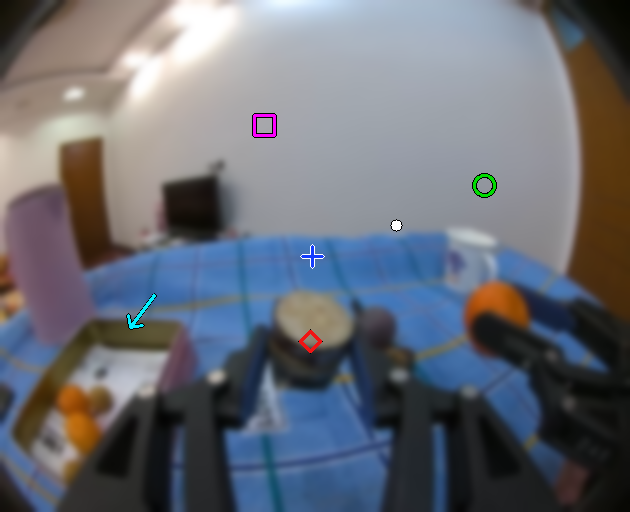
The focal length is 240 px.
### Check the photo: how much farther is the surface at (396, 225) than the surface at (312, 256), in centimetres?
87.6 centimetres

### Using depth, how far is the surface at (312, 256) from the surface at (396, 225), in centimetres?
102.9 centimetres

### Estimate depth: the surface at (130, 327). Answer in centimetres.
21.3 centimetres

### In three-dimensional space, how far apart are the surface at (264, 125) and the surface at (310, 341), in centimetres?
168.5 centimetres

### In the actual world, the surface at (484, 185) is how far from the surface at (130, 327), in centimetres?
146.0 centimetres

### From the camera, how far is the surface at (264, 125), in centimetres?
141.0 centimetres

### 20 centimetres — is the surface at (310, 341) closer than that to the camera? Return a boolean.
true

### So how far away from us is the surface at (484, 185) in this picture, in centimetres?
97.0 centimetres

